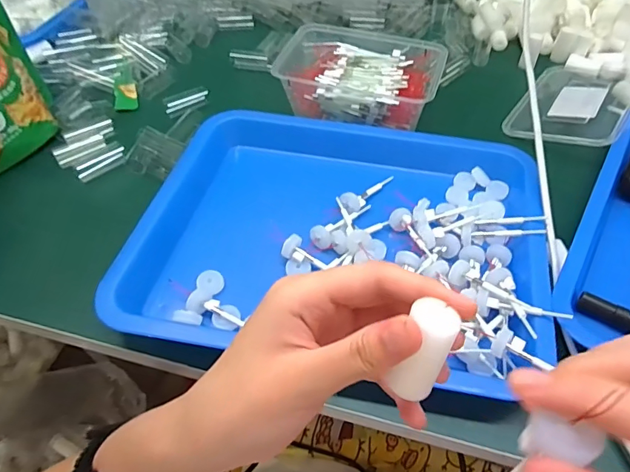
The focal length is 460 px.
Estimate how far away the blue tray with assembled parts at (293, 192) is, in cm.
40.8
